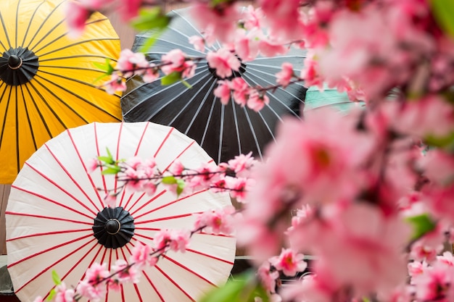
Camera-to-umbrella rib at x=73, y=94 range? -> 6.1ft
